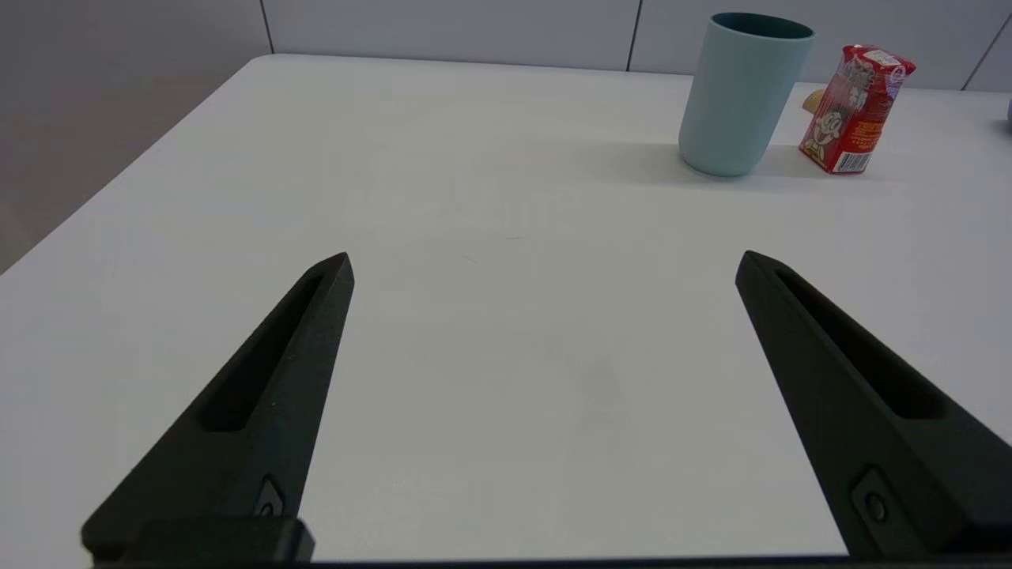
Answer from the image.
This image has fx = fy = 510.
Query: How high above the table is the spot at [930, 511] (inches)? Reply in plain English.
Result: It's 4.9 inches up.
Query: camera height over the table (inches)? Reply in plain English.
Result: The camera is at 7.3 inches.
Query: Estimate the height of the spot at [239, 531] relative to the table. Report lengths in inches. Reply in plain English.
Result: It's 4.9 inches up.
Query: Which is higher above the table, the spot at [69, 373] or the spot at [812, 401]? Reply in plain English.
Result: The spot at [812, 401] is higher.
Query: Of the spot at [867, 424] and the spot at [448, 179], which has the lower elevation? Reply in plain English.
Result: The spot at [448, 179] is lower.
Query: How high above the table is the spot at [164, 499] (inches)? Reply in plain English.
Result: It's 4.8 inches up.
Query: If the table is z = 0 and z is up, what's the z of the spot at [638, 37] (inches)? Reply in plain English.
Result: Its height is 1.5 inches.
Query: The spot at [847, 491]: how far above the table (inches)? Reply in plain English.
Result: It's 4.3 inches up.
